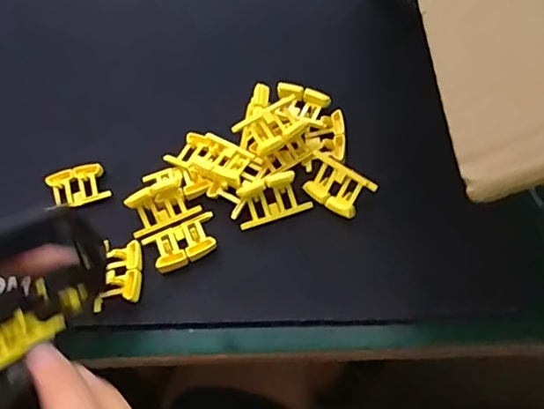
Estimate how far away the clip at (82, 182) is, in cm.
33.5
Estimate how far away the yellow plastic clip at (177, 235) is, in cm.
30.7
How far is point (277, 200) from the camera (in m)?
0.304
